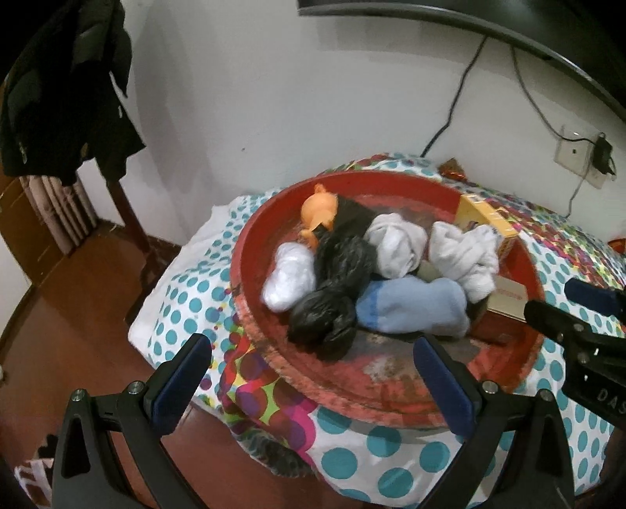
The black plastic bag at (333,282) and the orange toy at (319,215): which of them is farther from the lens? the orange toy
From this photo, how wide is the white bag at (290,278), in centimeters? roughly 3.7 cm
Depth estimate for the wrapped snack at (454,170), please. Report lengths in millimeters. roughly 384 mm
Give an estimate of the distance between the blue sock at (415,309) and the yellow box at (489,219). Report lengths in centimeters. roughly 15.5 cm
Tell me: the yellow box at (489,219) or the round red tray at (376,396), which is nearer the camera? the round red tray
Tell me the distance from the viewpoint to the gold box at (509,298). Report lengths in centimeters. roughly 14.8 cm
